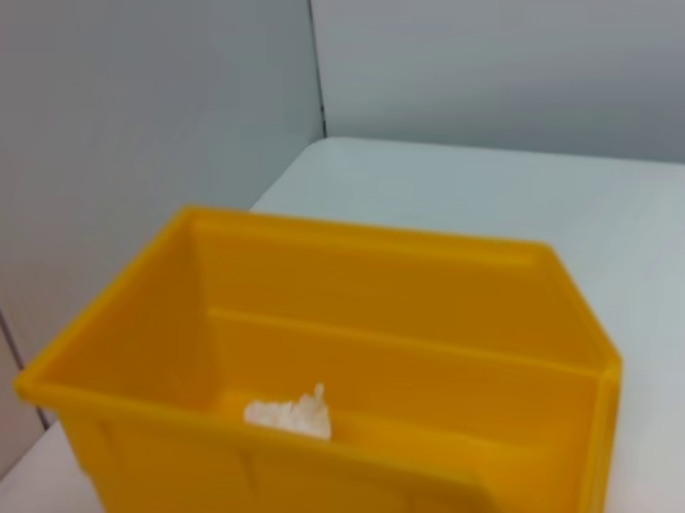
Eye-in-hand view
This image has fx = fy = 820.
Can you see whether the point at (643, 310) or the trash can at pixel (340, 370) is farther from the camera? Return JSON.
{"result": "point at (643, 310)"}
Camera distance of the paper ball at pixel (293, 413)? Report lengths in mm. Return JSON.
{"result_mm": 396}
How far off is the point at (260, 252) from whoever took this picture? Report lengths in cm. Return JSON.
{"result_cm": 41.0}
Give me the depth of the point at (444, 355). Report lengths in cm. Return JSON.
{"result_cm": 40.6}
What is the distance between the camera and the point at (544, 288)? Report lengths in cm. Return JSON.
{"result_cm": 36.8}
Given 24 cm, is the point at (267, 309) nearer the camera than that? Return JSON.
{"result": false}
